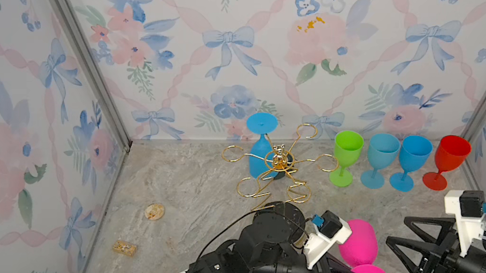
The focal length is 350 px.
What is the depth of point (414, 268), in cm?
54.3
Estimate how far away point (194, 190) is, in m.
1.11
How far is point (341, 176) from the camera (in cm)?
114.1
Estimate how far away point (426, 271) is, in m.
0.52
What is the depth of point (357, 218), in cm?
105.2
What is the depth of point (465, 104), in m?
1.14
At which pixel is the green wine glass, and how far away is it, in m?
(348, 146), 1.006 m
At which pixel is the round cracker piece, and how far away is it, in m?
(153, 212), 1.045 m
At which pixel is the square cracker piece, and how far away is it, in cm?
(129, 250), 95.9 cm
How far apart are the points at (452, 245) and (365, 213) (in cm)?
53.7
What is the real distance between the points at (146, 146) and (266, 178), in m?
0.60
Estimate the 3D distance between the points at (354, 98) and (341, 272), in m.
0.70
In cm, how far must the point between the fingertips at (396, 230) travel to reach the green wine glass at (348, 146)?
44.9
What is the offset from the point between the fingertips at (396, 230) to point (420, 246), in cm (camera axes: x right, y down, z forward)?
1.1, 1.3, -7.3
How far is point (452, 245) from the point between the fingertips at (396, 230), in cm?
9.5
